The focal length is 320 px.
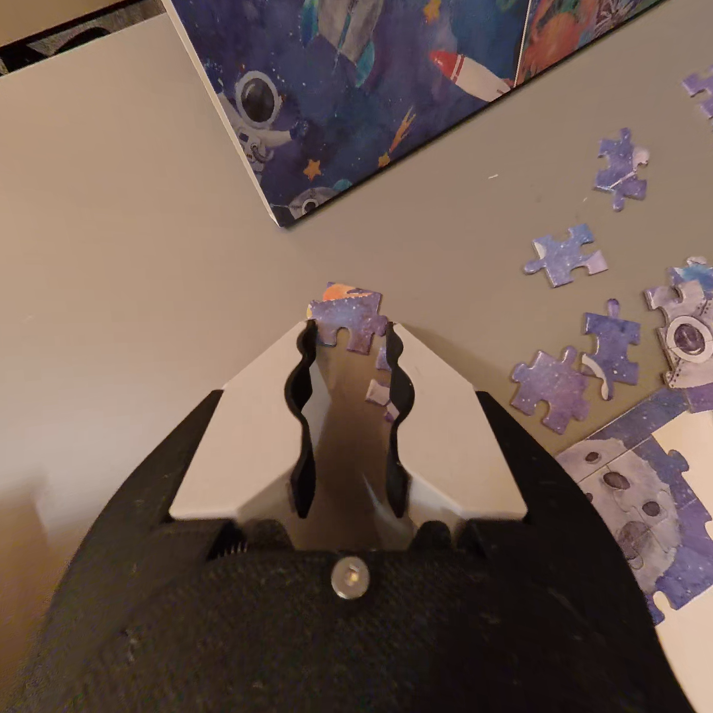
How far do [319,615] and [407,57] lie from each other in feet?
0.613

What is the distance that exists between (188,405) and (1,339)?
9.3 centimetres

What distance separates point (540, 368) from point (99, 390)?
20.6 cm

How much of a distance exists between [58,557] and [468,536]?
0.558 feet

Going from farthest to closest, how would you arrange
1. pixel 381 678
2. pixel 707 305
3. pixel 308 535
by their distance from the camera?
pixel 707 305 → pixel 308 535 → pixel 381 678

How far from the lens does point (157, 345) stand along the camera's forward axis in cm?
15.1

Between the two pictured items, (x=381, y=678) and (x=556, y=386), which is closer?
(x=381, y=678)

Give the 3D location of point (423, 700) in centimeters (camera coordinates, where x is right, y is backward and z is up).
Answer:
(0.8, -3.9, -4.2)

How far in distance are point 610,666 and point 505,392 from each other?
0.119 meters

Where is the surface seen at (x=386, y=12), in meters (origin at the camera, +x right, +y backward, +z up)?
(0.011, -0.120, 0.128)

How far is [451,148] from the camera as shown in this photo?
0.568 ft

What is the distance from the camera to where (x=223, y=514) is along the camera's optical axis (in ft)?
0.204

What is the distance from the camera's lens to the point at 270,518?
2.61 inches

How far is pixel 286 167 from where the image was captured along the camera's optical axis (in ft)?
0.454

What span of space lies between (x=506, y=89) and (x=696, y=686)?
0.289 metres

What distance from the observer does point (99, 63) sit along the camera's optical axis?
17.5 cm

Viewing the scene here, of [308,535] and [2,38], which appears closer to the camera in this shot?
[308,535]

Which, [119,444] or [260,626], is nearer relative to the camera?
[260,626]

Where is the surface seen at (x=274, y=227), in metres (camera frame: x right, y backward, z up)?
(-0.041, -0.163, 0.065)

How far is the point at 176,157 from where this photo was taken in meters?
0.167

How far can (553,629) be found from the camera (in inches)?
1.75

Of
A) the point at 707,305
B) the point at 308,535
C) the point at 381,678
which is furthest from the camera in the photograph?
the point at 707,305

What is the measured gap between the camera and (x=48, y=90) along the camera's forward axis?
0.561 feet
